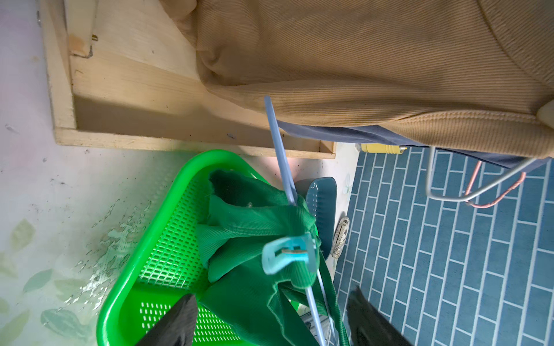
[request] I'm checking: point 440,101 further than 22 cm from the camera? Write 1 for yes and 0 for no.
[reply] 0
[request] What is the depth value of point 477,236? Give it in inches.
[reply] Approx. 24.7 in.
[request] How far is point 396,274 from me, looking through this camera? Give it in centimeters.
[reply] Approx. 75.2 cm.
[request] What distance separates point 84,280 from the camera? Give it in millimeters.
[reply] Approx. 253 mm.
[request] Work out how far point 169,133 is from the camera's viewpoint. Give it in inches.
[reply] Approx. 11.7 in.
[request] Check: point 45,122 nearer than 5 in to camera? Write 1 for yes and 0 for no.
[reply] 0
